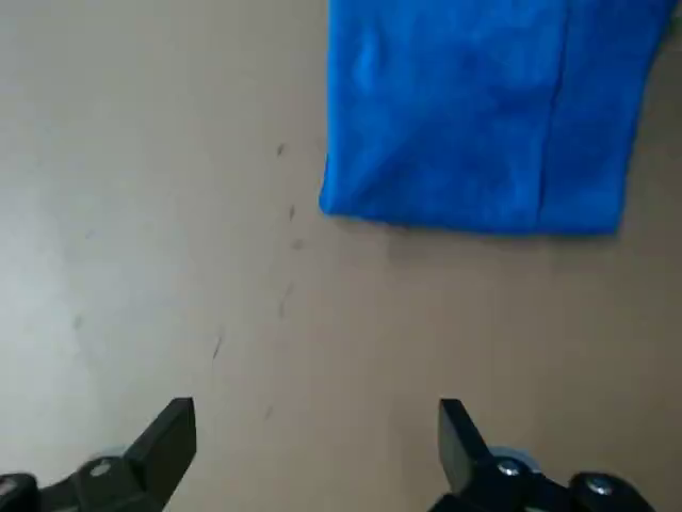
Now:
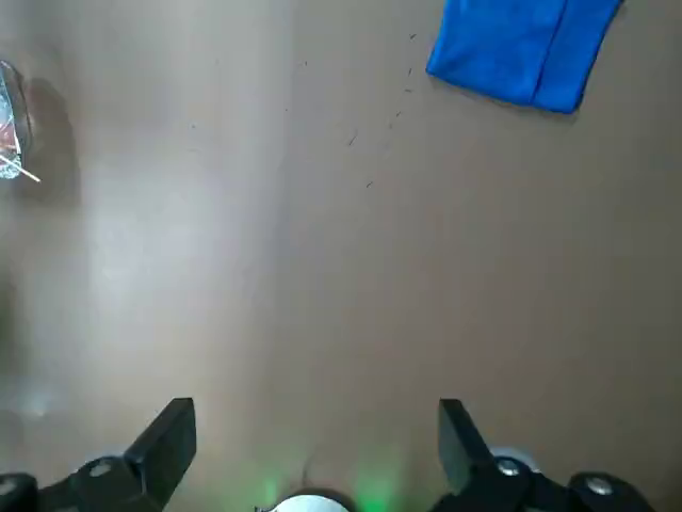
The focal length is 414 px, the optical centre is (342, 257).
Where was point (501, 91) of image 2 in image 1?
[473, 221]
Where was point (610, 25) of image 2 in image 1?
[653, 61]
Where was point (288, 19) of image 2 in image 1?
[25, 166]
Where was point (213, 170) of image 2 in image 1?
out of view
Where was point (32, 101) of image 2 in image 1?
out of view
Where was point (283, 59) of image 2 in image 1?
[41, 239]
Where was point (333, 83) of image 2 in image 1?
[149, 264]
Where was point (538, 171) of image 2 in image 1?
[568, 335]
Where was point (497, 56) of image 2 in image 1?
[450, 160]
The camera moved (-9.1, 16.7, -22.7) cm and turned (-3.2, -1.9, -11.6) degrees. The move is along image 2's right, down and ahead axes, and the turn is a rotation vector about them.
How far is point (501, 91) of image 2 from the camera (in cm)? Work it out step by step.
Match in image 1: (473, 221)
Lens distortion: small
Corrected for the turn = (473, 221) rotated by (3.2, 1.9, 11.6) degrees = (496, 226)
Shift in y = 226 - 91 = 135 px
Pixels from centre = 226 - 257 = -31 px
Depth = (focal length * move down - pixels from centre * move ahead) / shift = (414 * 16.7 - (-31) * (-22.7)) / 135 = (6913.8 - 703.7) / 135 = 6210.1 / 135 = 46.0 cm
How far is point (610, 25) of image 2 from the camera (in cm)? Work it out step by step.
Match in image 1: (653, 61)
Lens distortion: small
Corrected for the turn = (653, 61) rotated by (3.2, 1.9, 11.6) degrees = (721, 99)
Shift in x = 721 - 610 = 111 px
Pixels from centre = 721 - 342 = 379 px
Depth = (focal length * move right - pixels from centre * move ahead) / shift = (414 * (-9.1) - 379 * (-22.7)) / 111 = (-3767.4 - (-8603.3)) / 111 = 4835.9 / 111 = 43.6 cm
